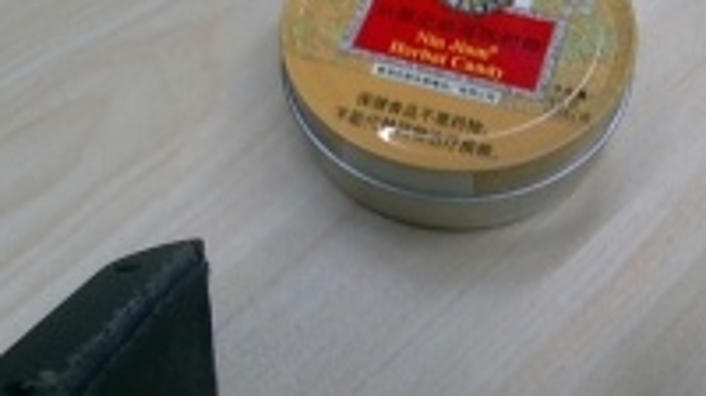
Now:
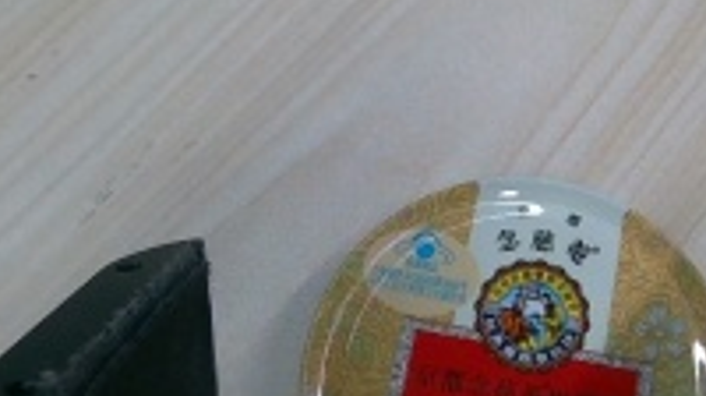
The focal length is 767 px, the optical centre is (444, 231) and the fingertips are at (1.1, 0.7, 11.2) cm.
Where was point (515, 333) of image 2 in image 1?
out of view
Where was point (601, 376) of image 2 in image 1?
[525, 23]
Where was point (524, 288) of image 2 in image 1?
out of view
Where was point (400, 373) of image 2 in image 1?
[365, 6]
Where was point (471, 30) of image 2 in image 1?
out of view
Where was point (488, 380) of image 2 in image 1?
[434, 17]
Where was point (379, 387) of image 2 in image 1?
[347, 13]
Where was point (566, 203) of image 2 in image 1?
out of view
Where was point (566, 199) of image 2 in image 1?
out of view
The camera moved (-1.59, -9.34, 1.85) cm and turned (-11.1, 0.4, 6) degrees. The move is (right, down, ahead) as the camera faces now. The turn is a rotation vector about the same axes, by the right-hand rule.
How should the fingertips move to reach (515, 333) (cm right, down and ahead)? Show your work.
Match in image 1: out of view, so can't triangulate
Depth ≈ 12.3 cm
Right of the camera = (x - centre x) × depth / focal length = (515 - 444) × 12.3 / 767 = 1.1 cm
Down from the camera = (y - centre y) × depth / focal length = (333 - 231) × 12.3 / 767 = 1.6 cm
Offset = (right, down, depth) - fingertips = (1.1, 1.6, 12.3) - (1.1, 0.7, 11.2) = (0.0, 0.9, 1.1) cm
Between the fingers? maybe
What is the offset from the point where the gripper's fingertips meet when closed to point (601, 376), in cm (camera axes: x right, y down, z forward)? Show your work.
Match in image 1: (525, 23)
Lens distortion: small
Corrected for the turn = (525, 23) rotated by (11.1, -0.4, -6) degrees = (494, -155)
Parallax in y = -155 - 376 = -531 px
Pixels from centre = -155 - 231 = -386 px
Depth = (focal length × move down - pixels from centre × move ahead) / parallax = (767 × (-9.34) - (-386) × 1.85) / (-531) = (-7163.78 - (-714.1)) / (-531) = -6449.68 / (-531) = 12.1 cm
Right of the camera = (x - centre x) × depth / focal length = (601 - 444) × 12.1 / 767 = 2.5 cm
Down from the camera = (y - centre y) × depth / focal length = (376 - 231) × 12.1 / 767 = 2.3 cm
Offset = (right, down, depth) - fingertips = (2.5, 2.3, 12.1) - (1.1, 0.7, 11.2) = (1.4, 1.6, 0.9) cm
Between the fingers? no
